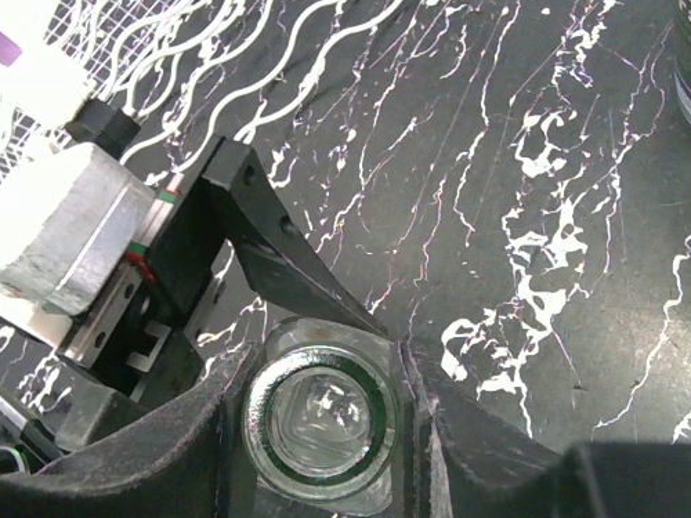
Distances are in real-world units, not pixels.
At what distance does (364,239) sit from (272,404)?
280 millimetres

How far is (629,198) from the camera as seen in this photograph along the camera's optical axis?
32.1cm

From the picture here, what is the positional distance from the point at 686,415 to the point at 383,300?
17.8cm

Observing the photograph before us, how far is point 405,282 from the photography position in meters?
0.374

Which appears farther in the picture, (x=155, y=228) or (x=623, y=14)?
(x=623, y=14)

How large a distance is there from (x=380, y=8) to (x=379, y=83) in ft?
0.200

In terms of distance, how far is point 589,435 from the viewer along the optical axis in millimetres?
299

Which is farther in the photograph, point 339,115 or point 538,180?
point 339,115

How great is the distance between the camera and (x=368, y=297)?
0.384m

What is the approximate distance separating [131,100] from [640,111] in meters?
0.430

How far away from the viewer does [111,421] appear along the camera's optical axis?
0.635 ft

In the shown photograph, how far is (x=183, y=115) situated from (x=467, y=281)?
293 mm

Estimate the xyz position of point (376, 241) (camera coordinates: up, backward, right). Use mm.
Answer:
(11, -392, 21)

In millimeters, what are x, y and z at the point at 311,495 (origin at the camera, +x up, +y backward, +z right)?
(-48, -120, -7)

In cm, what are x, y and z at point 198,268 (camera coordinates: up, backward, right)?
(-0.4, -24.8, -6.0)

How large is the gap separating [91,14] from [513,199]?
503 mm

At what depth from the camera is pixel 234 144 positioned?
0.771ft

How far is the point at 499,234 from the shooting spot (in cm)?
35.2

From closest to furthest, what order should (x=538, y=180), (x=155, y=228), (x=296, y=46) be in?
(x=155, y=228) < (x=538, y=180) < (x=296, y=46)

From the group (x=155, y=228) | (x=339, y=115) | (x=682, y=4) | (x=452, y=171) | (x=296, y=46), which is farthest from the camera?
(x=296, y=46)

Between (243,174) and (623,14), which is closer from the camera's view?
(243,174)

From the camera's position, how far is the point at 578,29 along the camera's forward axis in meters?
0.361

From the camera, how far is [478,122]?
0.378 meters
